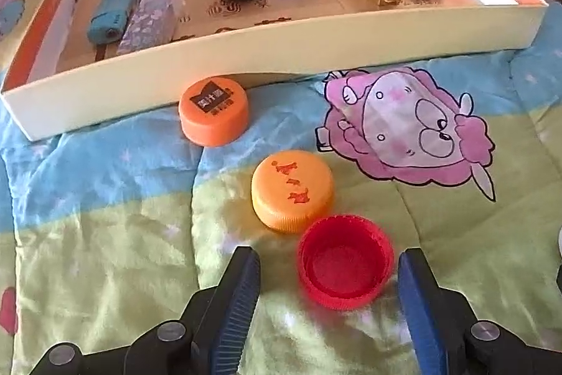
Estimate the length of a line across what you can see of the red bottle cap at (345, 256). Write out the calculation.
Actual span ~ 3.1 cm
Edge pixels: (345, 214), (345, 311)
Span in the image = 311 - 214 = 97 px
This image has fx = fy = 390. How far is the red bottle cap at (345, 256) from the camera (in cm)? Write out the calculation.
Distance from the camera = focal length * actual span / span in the image = 390 * 3.1 / 97 = 12.5 cm
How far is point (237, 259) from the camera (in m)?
0.11
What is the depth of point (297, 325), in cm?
11.4
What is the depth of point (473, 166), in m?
0.16
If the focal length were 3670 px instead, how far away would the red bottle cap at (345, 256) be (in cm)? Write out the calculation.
Distance from the camera = focal length * actual span / span in the image = 3670 * 3.1 / 97 = 117.3 cm
